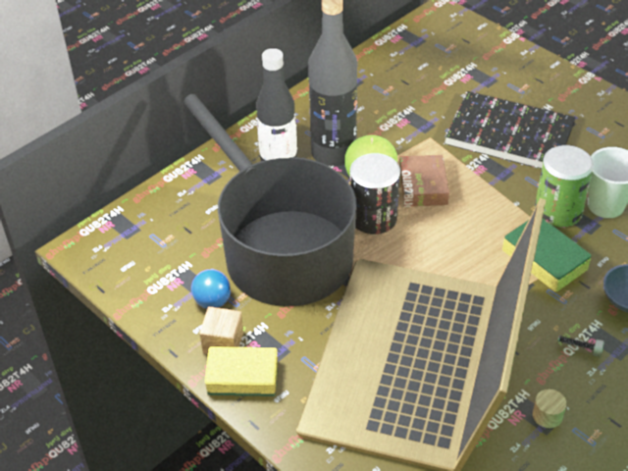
**Question:** Quick check: how far is the cube near (221, 329) from the cylinder near (549, 408)?
**Answer:** Approximately 0.45 m

**Question:** What's the spatial distance between the pot near (283, 224) and the bottle near (333, 90)?
**Answer:** Approximately 0.22 m

**Question:** How long would a straight line from pixel (209, 423) to pixel (88, 295) be?
**Answer:** Approximately 0.92 m

